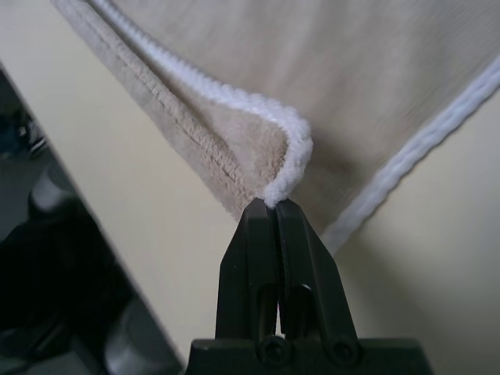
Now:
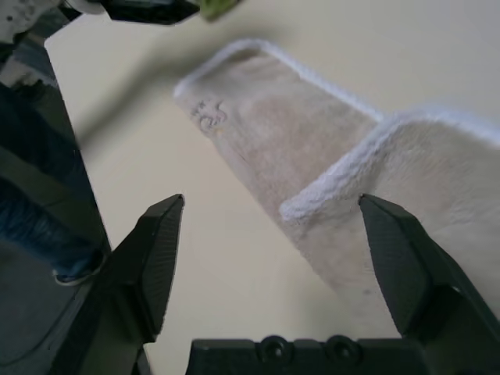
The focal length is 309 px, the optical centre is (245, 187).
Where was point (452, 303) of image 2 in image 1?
on the gripper
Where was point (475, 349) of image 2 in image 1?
on the gripper
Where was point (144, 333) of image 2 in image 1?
on the gripper
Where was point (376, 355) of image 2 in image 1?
on the gripper
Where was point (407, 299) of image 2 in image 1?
on the gripper
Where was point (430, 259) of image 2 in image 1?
on the gripper
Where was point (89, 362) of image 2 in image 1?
on the gripper
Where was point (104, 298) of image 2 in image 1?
on the gripper
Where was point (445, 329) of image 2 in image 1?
on the gripper
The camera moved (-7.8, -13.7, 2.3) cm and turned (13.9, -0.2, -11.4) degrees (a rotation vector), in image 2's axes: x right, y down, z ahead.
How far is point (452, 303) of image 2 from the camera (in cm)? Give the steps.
Match in image 1: it moves with the camera, so can't triangulate
Estimated depth ≈ 7.4 cm
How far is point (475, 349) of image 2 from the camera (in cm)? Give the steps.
Match in image 1: it moves with the camera, so can't triangulate
Estimated depth ≈ 6.8 cm
